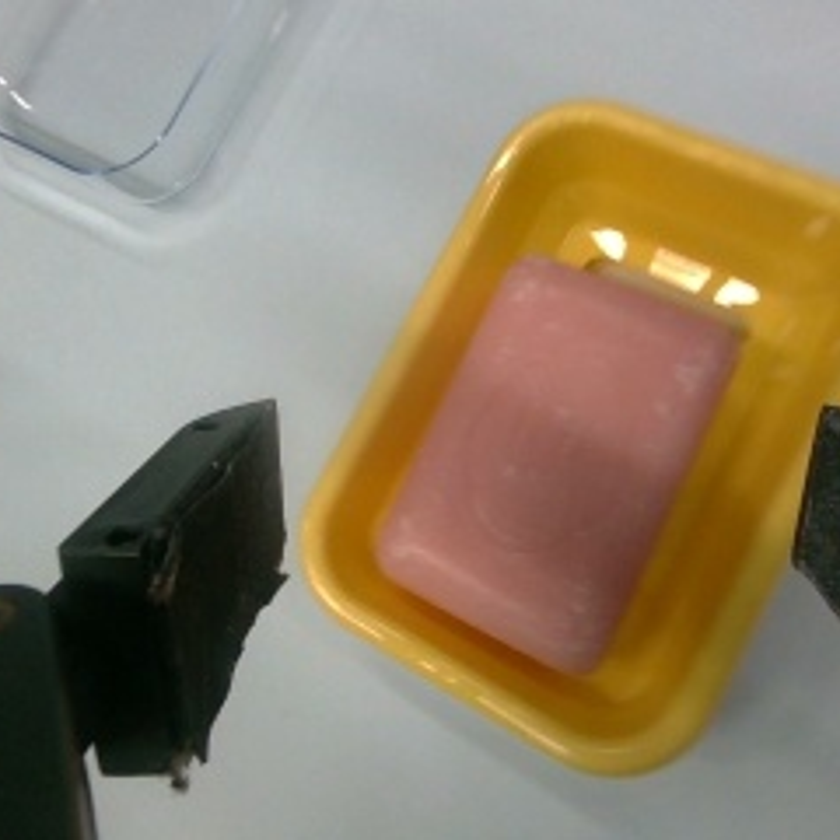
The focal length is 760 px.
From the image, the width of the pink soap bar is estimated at 2 inches.
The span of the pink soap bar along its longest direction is 3 inches.
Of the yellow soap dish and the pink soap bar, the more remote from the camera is the yellow soap dish.
